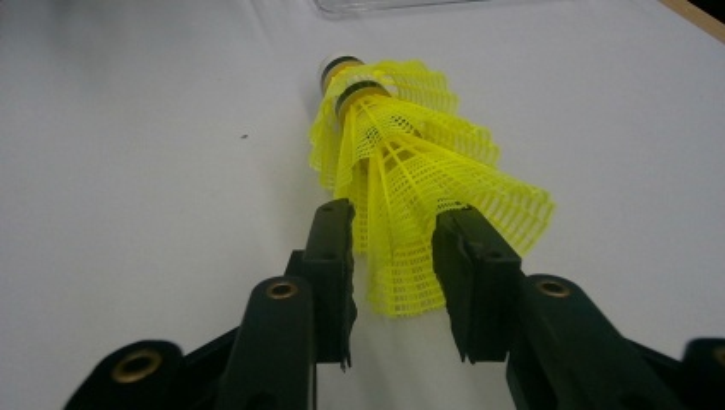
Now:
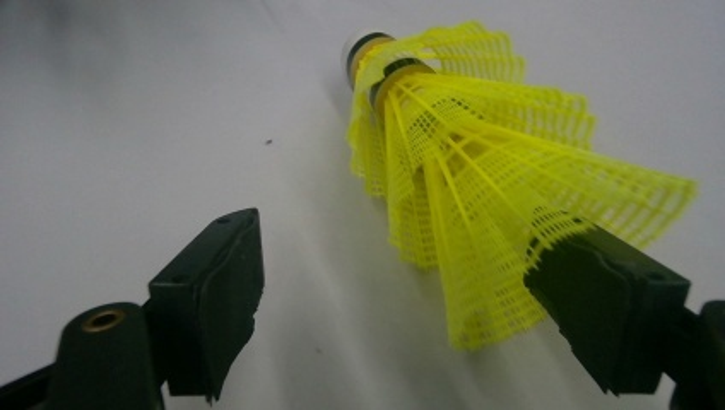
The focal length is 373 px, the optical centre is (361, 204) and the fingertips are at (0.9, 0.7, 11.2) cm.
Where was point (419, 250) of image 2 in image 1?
[357, 230]
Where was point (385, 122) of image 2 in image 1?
[344, 129]
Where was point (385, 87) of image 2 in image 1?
[348, 102]
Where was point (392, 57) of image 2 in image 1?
[358, 78]
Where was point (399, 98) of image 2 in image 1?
[357, 111]
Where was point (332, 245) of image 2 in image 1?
[286, 228]
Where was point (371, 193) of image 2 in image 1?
[325, 187]
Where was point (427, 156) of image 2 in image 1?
[371, 158]
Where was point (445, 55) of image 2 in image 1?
[401, 84]
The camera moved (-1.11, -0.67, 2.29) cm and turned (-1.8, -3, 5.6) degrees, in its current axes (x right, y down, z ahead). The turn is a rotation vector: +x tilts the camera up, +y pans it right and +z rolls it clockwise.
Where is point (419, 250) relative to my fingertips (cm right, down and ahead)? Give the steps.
Match in image 1: (357, 230)
Lens distortion: small
Corrected for the turn = (357, 230) rotated by (1.8, 3, -5.6) degrees = (378, 218)
Shift in x = 378 - 419 = -41 px
Pixels from centre = 378 - 361 = 17 px
Depth = (focal length * move right - pixels from centre * move ahead) / shift = (373 * (-1.11) - 17 * 2.29) / (-41) = (-414.03 - 38.93) / (-41) = -452.96 / (-41) = 11.0 cm
Right of the camera = (x - centre x) * depth / focal length = (419 - 361) * 11.0 / 373 = 1.7 cm
Down from the camera = (y - centre y) * depth / focal length = (250 - 204) * 11.0 / 373 = 1.4 cm
Offset = (right, down, depth) - fingertips = (1.7, 1.4, 11.0) - (0.9, 0.7, 11.2) = (0.8, 0.7, -0.2) cm
If I closed now, would that point be between the fingertips? yes
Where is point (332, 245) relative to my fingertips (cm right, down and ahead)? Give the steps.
Match in image 1: (286, 228)
Lens distortion: small
Corrected for the turn = (286, 228) rotated by (1.8, 3, -5.6) degrees = (308, 222)
Shift in x = 308 - 332 = -24 px
Pixels from centre = 308 - 361 = -53 px
Depth = (focal length * move right - pixels from centre * move ahead) / shift = (373 * (-1.11) - (-53) * 2.29) / (-24) = (-414.03 - (-121.37)) / (-24) = -292.66 / (-24) = 12.2 cm
Right of the camera = (x - centre x) * depth / focal length = (332 - 361) * 12.2 / 373 = -0.9 cm
Down from the camera = (y - centre y) * depth / focal length = (245 - 204) * 12.2 / 373 = 1.3 cm
Offset = (right, down, depth) - fingertips = (-0.9, 1.3, 12.2) - (0.9, 0.7, 11.2) = (-1.8, 0.6, 1.0) cm
If I closed now, would that point be between the fingertips? maybe
